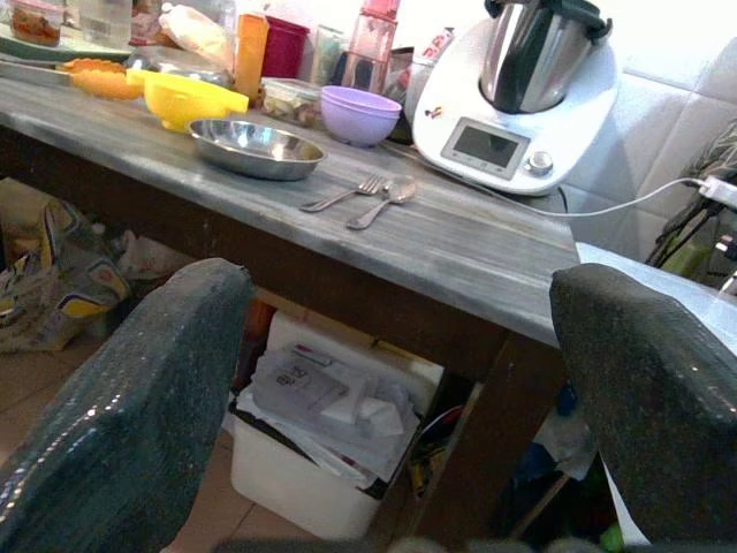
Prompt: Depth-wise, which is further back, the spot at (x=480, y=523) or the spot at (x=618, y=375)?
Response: The spot at (x=480, y=523)

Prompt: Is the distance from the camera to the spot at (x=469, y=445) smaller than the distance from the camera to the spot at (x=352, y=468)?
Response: Yep

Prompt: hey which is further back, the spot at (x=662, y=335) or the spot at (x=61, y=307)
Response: The spot at (x=61, y=307)

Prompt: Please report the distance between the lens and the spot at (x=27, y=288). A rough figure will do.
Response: ~102 centimeters

